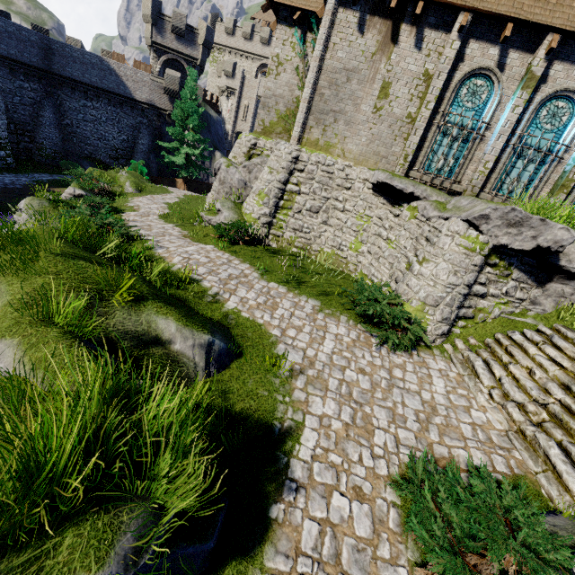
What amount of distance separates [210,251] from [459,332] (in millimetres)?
8736

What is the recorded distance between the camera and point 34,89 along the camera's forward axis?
26.2 m

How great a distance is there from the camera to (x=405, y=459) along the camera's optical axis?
503 centimetres

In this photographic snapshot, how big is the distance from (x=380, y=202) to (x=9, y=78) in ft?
110

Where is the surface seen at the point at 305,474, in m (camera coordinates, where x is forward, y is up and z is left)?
(4.36, -2.84, -0.27)

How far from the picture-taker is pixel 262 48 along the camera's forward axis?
4491cm

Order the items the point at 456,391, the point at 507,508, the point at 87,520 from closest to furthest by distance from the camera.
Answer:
the point at 87,520
the point at 507,508
the point at 456,391

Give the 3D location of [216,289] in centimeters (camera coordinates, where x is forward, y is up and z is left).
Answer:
(801, -6, 196)

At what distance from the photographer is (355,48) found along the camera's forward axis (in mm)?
11445

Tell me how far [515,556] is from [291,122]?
17.4 meters

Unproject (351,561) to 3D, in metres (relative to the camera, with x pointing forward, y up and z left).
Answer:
(3.60, -3.42, -0.80)

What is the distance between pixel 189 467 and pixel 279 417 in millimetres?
2466

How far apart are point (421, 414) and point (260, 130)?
623 inches

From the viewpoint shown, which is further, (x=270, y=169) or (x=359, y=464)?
(x=270, y=169)

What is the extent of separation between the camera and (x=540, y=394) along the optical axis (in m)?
6.25

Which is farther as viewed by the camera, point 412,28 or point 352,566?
point 412,28

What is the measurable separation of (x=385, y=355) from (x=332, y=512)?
4.27 meters

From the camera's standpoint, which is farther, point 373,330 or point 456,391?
point 373,330

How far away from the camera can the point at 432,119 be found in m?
11.7

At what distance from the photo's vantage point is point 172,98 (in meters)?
29.5

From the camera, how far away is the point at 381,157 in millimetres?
12539

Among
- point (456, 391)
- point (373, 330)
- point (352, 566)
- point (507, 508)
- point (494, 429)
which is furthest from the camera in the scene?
point (373, 330)

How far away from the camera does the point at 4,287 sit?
4.41 m
